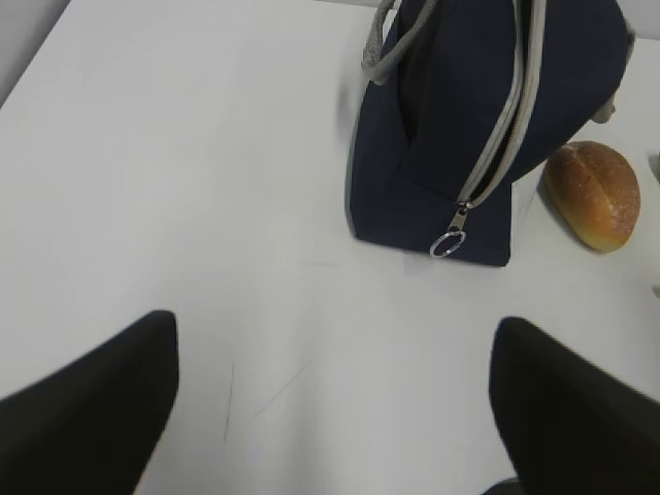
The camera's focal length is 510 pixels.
the bag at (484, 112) left-right relation to gripper = right
the bread forward separation from fingertips along the tool axis (cm) = 32.2
fingers to the bag forward along the gripper's pointing direction (cm) = 20.4
Wrist camera up/down from the gripper axis toward the bag = up
lateral correction for the bread = right
